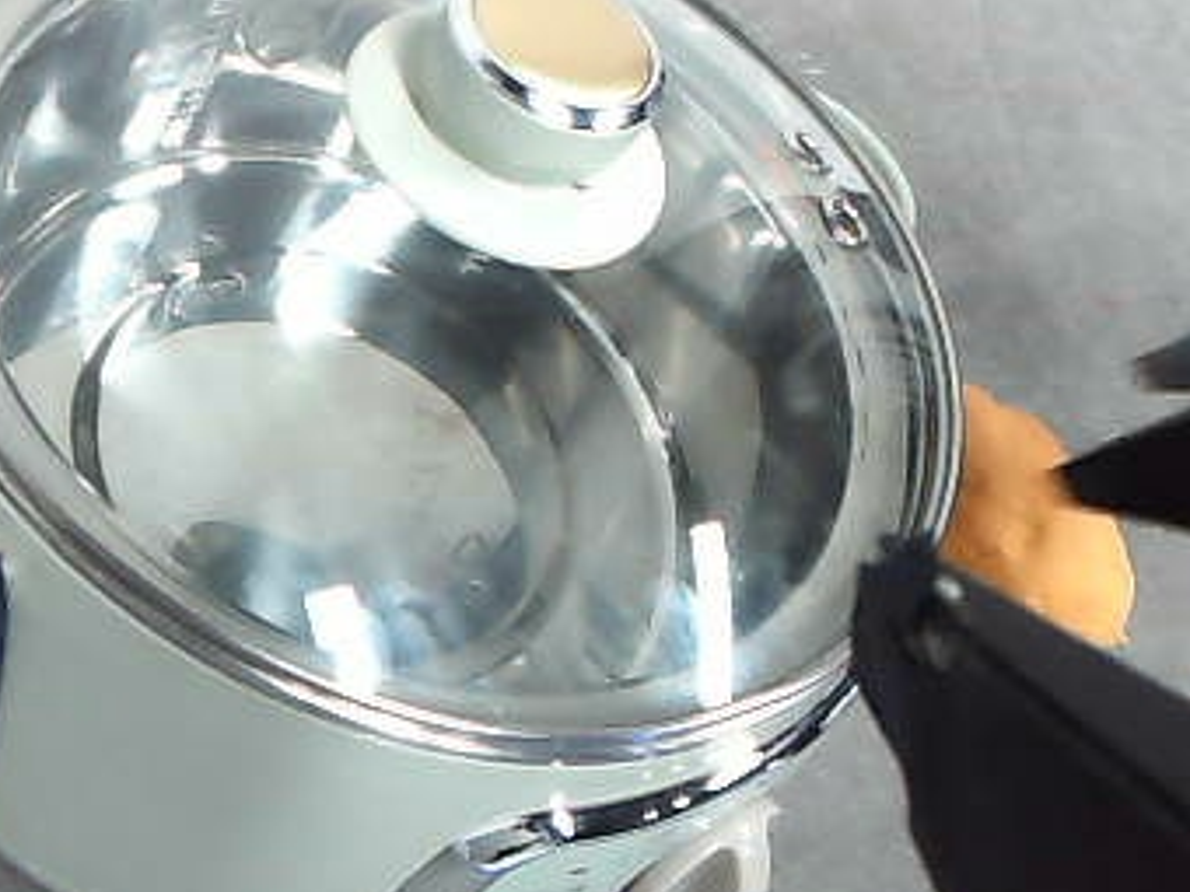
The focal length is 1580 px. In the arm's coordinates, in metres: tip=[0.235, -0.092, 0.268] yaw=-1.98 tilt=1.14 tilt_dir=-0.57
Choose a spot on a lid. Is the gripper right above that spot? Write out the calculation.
Lid: pixel (390, 281)
Where the gripper would land: below the image
Error right in the image: about 0.056 m
Error up in the image: about 0.233 m
Image right, in the arm's axes = (cos(yaw), sin(yaw)) = (cos(-1.98), sin(-1.98)) = (-0.398, -0.917)
Image up, in the arm's axes = (-sin(yaw), cos(yaw)) = (0.917, -0.398)
Move = error right * image right + error up * image up = 0.056 * (-0.398, -0.917) + 0.233 * (0.917, -0.398) = (0.191, -0.144) m
New position = tip + move = (0.235, -0.092) + (0.191, -0.144) = (0.426, -0.236) m
Length of the move = sqrt(0.191^2 + (-0.144)^2) = 0.239 m
Lined up (within 0.02 m)? 0.239 >= 0.02, so no
